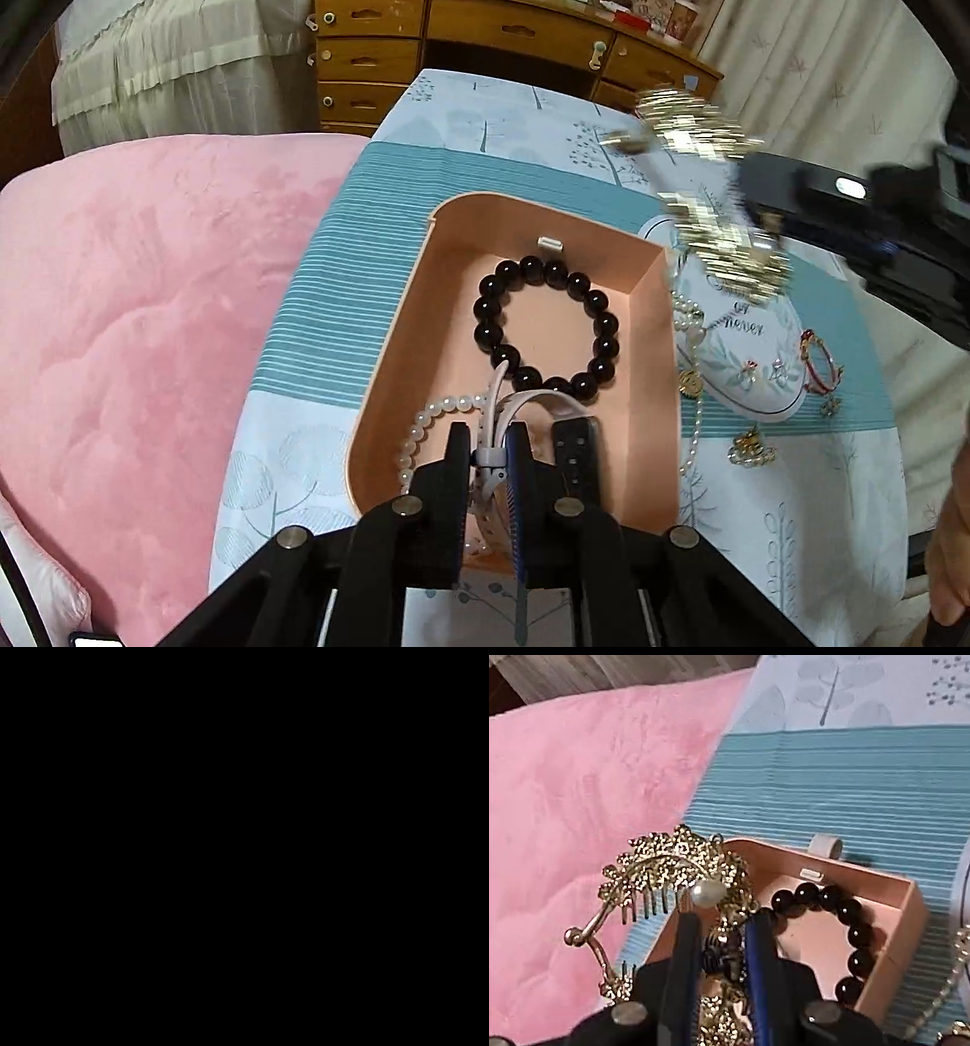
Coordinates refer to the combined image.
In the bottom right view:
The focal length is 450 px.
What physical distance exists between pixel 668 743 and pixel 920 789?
460 millimetres

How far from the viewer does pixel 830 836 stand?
260mm

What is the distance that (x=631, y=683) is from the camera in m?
1.543

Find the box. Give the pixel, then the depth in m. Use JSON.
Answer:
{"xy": [897, 935], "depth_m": 0.189}

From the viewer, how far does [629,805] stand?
634 millimetres

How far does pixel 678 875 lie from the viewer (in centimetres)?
14.5

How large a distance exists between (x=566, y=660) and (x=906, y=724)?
169.4cm

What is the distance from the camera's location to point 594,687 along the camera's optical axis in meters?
1.706

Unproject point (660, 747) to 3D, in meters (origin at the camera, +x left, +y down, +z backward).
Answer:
(0.106, -0.156, -0.661)

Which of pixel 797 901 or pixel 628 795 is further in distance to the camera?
pixel 628 795

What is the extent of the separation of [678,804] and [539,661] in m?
1.592

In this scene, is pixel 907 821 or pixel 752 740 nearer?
pixel 907 821

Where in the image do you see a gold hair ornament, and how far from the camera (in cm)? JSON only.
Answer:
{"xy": [673, 873], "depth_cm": 14.6}

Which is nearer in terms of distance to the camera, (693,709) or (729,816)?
(729,816)

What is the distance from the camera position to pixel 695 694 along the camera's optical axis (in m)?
0.682

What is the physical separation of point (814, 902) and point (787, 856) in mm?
33

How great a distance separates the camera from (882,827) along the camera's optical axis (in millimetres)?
267

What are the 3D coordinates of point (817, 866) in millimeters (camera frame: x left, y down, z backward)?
(-47, 9, -238)

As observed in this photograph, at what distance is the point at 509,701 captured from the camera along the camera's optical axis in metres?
2.905
